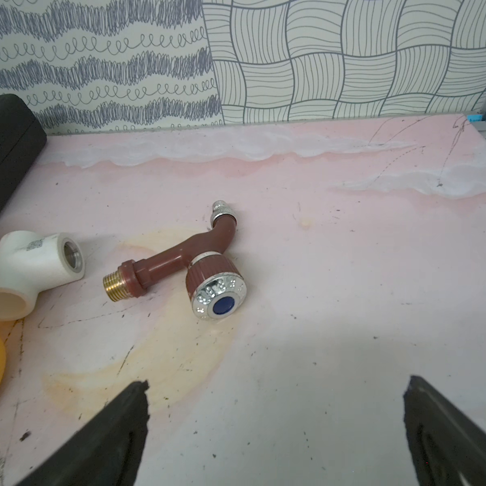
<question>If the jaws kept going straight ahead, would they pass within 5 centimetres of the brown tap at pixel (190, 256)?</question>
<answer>no</answer>
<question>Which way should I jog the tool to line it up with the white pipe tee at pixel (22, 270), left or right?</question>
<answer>left</answer>
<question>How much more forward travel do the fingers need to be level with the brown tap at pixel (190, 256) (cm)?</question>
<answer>11.7 centimetres</answer>
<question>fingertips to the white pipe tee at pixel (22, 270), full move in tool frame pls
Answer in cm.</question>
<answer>left by 18.4 centimetres, down by 2.1 centimetres and forward by 10.3 centimetres</answer>
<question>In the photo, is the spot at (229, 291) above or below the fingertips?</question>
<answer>above</answer>
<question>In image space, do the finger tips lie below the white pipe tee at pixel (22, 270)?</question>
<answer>yes</answer>
